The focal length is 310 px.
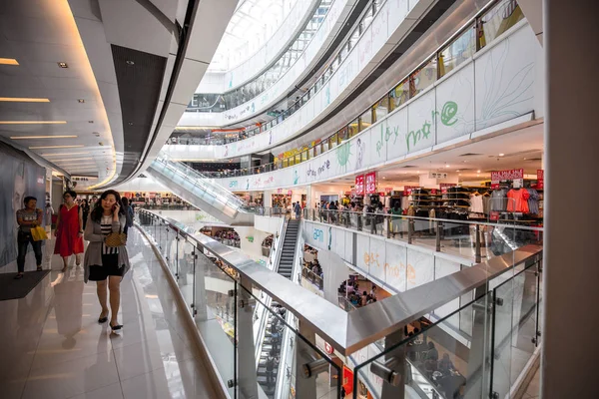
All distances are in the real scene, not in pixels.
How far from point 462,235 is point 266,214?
1692 centimetres

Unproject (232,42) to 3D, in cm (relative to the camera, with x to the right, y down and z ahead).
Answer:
(-784, -1830, 3600)

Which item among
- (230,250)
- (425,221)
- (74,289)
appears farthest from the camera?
(425,221)

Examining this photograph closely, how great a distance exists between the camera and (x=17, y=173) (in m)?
8.44

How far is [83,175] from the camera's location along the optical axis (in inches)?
871

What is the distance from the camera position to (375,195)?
45.1 ft

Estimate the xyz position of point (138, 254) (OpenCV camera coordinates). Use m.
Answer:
(-4.07, 1.40, 7.80)

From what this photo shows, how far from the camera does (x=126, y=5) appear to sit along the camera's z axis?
9.03 feet

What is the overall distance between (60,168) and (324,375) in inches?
754

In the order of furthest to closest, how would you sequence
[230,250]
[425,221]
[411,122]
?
[411,122] > [425,221] > [230,250]

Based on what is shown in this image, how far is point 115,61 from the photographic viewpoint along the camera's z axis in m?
3.83

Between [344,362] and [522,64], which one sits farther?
[522,64]

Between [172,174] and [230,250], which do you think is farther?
[172,174]

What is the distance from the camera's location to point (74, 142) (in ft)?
29.1

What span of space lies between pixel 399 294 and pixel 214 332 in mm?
1810

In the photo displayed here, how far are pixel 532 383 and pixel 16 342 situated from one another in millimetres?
4626

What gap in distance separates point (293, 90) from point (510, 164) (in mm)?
18004

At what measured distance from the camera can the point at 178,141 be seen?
3516 centimetres

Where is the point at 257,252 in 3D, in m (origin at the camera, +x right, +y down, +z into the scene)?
(-3.68, 4.63, 26.81)

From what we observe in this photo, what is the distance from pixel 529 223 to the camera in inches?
257

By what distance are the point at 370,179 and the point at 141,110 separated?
795cm

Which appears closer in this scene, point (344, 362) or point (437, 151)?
point (344, 362)

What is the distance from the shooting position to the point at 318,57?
1845 cm
